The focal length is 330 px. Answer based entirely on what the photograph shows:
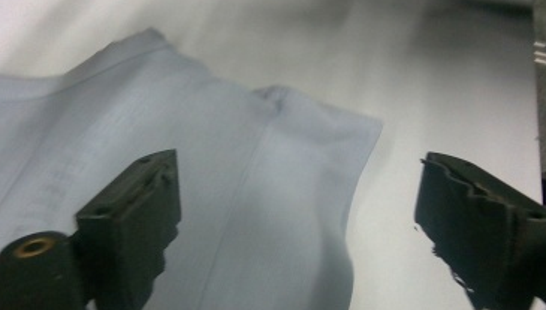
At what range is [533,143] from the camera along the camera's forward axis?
212mm

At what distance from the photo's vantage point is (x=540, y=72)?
85.2 cm

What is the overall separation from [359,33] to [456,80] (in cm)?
7.8

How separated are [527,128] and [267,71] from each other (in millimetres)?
179

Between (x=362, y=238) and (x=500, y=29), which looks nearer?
(x=362, y=238)

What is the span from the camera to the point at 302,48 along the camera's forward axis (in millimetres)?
243

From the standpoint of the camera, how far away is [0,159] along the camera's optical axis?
15.0 cm

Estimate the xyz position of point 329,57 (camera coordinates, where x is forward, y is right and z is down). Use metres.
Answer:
(0.240, 0.042, -0.071)

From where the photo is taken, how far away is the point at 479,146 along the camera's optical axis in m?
0.210

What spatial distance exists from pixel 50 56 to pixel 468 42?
31.5cm

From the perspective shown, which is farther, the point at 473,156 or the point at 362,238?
the point at 473,156

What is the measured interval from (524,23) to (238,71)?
9.02 inches

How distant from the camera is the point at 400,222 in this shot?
188mm

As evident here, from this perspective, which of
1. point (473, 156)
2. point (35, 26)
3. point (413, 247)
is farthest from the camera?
point (35, 26)

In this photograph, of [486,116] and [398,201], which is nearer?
[398,201]

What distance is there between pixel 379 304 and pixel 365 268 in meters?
0.019

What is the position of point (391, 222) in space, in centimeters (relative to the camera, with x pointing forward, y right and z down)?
(18.8, 6.8, 3.9)

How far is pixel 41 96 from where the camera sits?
172 mm

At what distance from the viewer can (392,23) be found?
256 millimetres

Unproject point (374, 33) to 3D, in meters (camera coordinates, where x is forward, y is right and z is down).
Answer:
(0.250, 0.078, -0.093)

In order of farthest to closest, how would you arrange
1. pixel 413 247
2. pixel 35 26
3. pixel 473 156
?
pixel 35 26, pixel 473 156, pixel 413 247

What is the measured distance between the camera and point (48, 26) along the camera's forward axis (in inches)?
9.89

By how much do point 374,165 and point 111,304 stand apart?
17.2 cm
